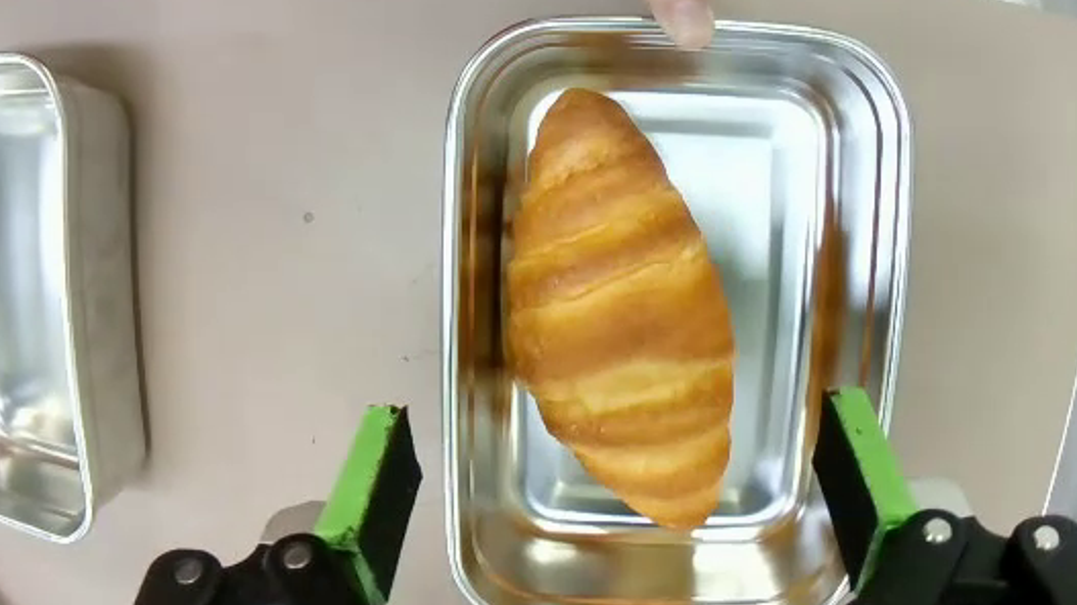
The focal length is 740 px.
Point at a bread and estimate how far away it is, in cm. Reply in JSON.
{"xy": [616, 303], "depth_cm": 20.5}
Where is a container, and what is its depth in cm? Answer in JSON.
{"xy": [481, 385], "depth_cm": 22.1}
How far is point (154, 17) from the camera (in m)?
0.25
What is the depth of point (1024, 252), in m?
0.24
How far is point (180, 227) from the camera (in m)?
0.26
